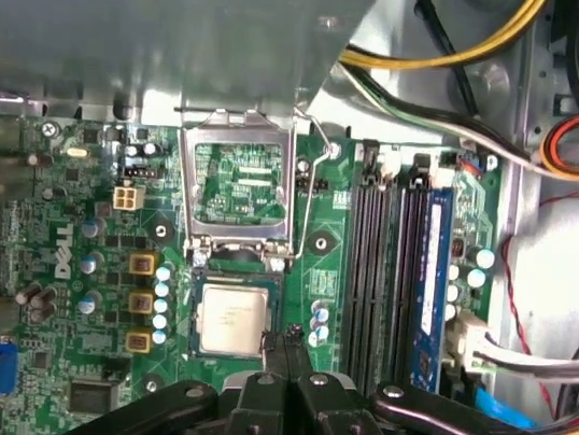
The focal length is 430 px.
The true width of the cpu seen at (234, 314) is 3.3 cm.
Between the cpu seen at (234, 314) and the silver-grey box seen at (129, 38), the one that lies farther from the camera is the cpu.
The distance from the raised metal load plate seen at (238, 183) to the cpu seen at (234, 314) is 6.1 cm.
